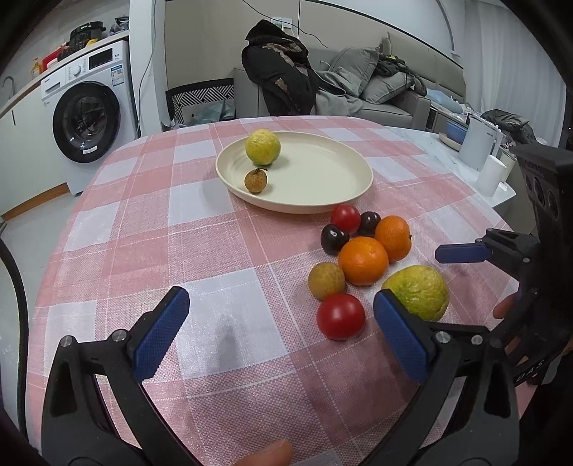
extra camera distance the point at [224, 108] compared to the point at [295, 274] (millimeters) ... 1341
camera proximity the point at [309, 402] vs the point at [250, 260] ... point at [309, 402]
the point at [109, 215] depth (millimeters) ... 217
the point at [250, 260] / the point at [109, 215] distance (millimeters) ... 198
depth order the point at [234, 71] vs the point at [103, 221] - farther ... point at [234, 71]
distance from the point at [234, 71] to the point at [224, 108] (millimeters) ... 321
